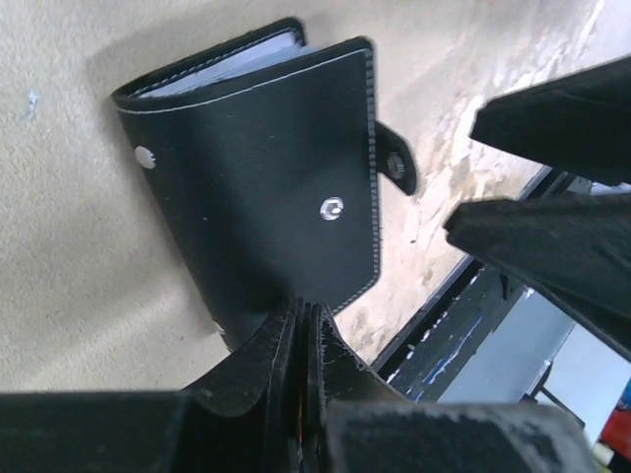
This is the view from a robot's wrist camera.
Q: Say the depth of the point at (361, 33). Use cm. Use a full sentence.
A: The z-distance from the camera to the point at (361, 33) is 16.9 cm.
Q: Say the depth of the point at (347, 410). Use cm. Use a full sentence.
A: The z-distance from the camera to the point at (347, 410) is 3.2 cm.
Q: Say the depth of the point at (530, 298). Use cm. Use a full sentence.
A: The z-distance from the camera to the point at (530, 298) is 51.2 cm.
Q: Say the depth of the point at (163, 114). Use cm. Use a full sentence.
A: The z-distance from the camera to the point at (163, 114) is 10.6 cm.
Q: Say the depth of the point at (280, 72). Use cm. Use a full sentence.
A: The z-distance from the camera to the point at (280, 72) is 11.7 cm.
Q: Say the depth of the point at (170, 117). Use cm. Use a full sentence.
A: The z-distance from the camera to the point at (170, 117) is 10.7 cm.
